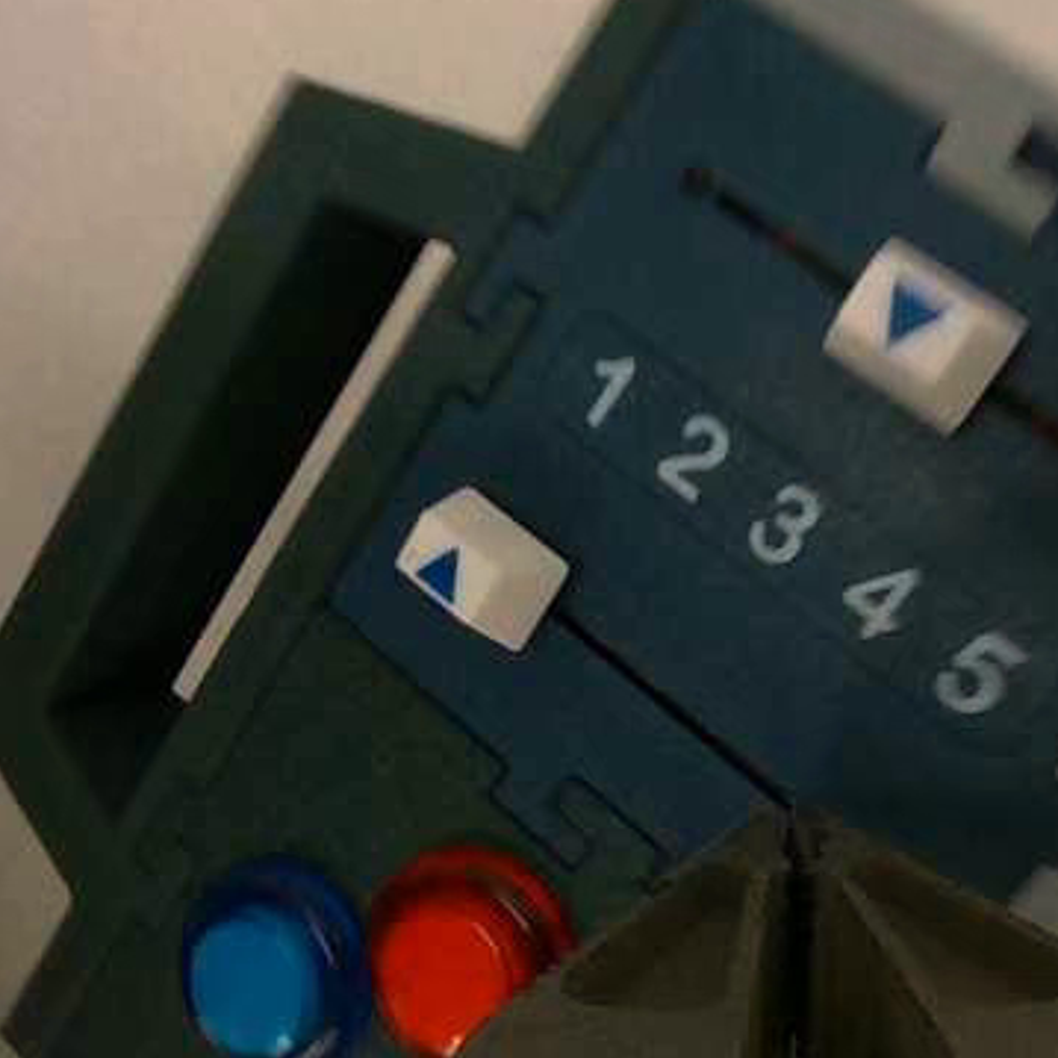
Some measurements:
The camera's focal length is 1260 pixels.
1. How long would the bottom slider at (x=484, y=570) be if I held it up to a ruler, in mm?
20 millimeters
2. How broad is the bottom slider at (x=484, y=570), in mm?
14 millimeters
3. For the log: distance between the bottom slider at (x=484, y=570) and the twin top slider at (x=923, y=337), in mm?
59 millimeters
4. Out of the twin top slider at (x=923, y=337) and the bottom slider at (x=484, y=570), which is closer in?
The twin top slider
